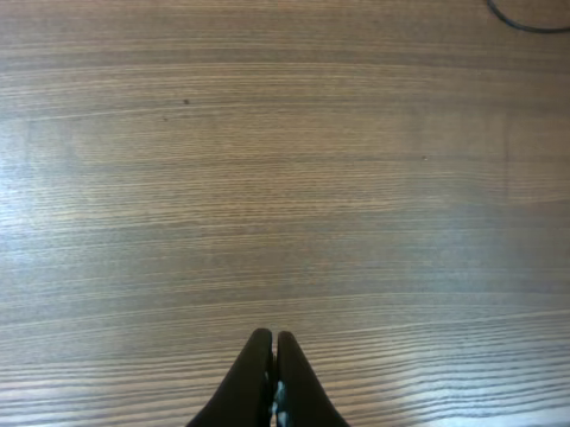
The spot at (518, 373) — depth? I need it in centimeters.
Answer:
41.3 cm
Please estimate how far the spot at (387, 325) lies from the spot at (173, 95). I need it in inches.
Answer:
12.2 in
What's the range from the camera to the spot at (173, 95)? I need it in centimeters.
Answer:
36.6 cm
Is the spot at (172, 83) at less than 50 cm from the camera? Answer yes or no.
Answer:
yes
